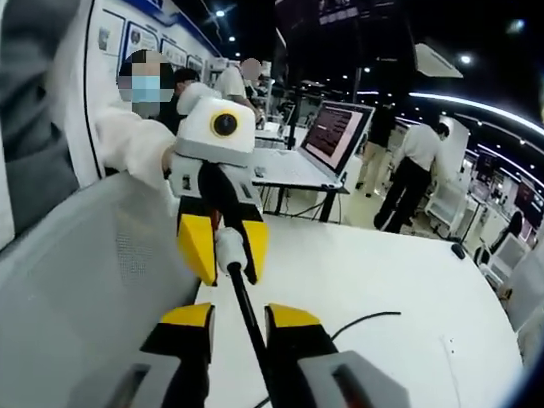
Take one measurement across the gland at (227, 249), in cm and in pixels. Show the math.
Actual span: about 1.8 cm
Edges: (216, 252), (243, 247)
Apparent span = sqrt((243 - 216)^2 + (252 - 247)^2) = 27 px
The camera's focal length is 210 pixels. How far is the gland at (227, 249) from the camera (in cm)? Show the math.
Distance from the camera = focal length * actual span / apparent span = 210 * 1.8 / 27 = 14.0 cm
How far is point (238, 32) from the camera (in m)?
3.190
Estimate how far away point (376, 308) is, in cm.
35.4
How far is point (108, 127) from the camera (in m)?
0.250
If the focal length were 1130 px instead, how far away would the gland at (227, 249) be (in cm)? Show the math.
Distance from the camera = focal length * actual span / apparent span = 1130 * 1.8 / 27 = 75.3 cm
